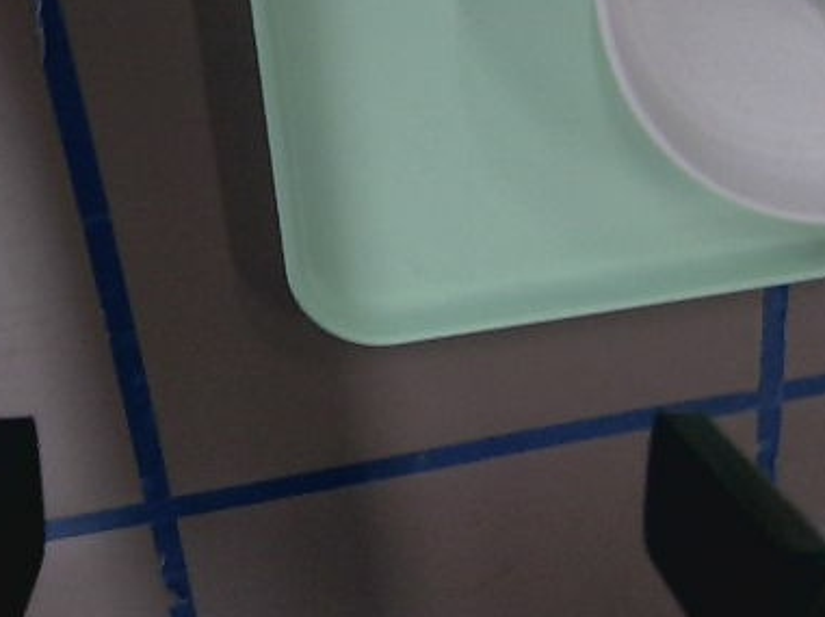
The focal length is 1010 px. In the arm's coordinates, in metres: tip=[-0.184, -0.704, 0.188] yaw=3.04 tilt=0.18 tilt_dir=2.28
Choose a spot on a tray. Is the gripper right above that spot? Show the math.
Tray: at (470, 178)
Spot straight below the gripper: (242, 141)
Error right in the image ≈ 0.077 m
Error up in the image ≈ -0.017 m
Image right, in the arm's axes = (cos(yaw), sin(yaw)) = (cos(3.04), sin(3.04)) = (-0.995, 0.101)
Image up, in the arm's axes = (-sin(yaw), cos(yaw)) = (-0.101, -0.995)
Move = error right × image right + error up × image up = 0.077 × (-0.995, 0.101) + (-0.017) × (-0.101, -0.995) = (-0.075, 0.025) m
Goal = tip + move = (-0.184, -0.704) + (-0.075, 0.025) = (-0.259, -0.679) m
Length of the move = √((-0.075)² + 0.025²) = 0.079 m
Lined up (within 0.02 m)? 0.079 ≥ 0.02, so no
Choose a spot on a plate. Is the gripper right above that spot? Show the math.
Plate: at (739, 72)
Spot straight below the gripper: (242, 141)
Error right in the image ≈ 0.168 m
Error up in the image ≈ 0.015 m
Image right, in the arm's axes = (cos(yaw), sin(yaw)) = (cos(3.04), sin(3.04)) = (-0.995, 0.101)
Image up, in the arm's axes = (-sin(yaw), cos(yaw)) = (-0.101, -0.995)
Move = error right × image right + error up × image up = 0.168 × (-0.995, 0.101) + 0.015 × (-0.101, -0.995) = (-0.169, 0.002) m
Goal = tip + move = (-0.184, -0.704) + (-0.169, 0.002) = (-0.353, -0.702) m
Length of the move = √((-0.169)² + 0.002²) = 0.169 m
Lined up (within 0.02 m)? 0.169 ≥ 0.02, so no
